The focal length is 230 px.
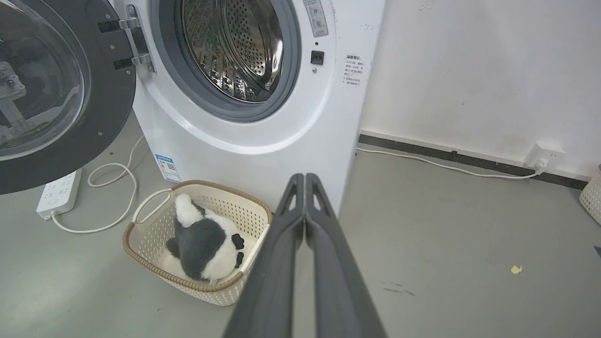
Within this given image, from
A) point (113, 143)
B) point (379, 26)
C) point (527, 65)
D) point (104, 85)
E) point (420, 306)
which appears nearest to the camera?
point (379, 26)

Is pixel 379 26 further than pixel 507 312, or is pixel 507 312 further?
pixel 507 312

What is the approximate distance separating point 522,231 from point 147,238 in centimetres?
110.2

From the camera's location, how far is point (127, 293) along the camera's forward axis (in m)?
0.543

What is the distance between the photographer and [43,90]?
1.322 ft

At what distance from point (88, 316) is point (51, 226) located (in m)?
0.371

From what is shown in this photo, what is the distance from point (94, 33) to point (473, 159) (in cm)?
126.0

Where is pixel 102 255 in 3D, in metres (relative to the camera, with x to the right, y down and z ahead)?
(-0.540, 0.246, 0.615)

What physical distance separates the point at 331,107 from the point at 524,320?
2.234 ft

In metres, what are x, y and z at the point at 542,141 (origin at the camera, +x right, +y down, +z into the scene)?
(0.913, -0.094, 0.823)

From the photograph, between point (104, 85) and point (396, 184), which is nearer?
point (104, 85)

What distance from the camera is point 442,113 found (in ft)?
2.918

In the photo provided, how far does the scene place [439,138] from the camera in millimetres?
950

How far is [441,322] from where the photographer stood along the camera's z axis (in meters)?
0.518

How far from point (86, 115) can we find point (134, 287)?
16.44 inches

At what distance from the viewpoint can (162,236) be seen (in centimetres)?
60.4

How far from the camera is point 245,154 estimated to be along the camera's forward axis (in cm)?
59.1

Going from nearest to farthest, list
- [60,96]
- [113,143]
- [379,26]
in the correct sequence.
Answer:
[379,26], [60,96], [113,143]

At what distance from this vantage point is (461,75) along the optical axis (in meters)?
0.795

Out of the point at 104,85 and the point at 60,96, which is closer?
the point at 60,96

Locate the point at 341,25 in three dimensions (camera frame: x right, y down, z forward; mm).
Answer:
(66, -217, 353)

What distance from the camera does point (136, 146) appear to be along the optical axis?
102.1 centimetres

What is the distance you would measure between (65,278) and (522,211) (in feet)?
4.631
